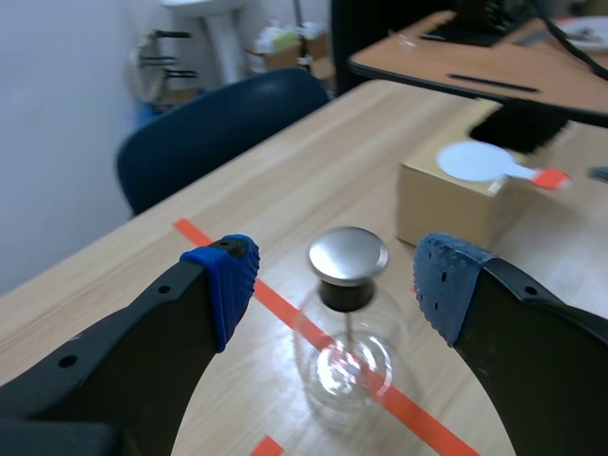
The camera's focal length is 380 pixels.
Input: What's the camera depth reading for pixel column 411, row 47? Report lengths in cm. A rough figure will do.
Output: 88cm
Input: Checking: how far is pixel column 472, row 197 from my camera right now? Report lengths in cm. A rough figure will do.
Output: 34cm
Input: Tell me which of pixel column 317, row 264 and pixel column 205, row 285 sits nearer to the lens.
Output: Pixel column 205, row 285
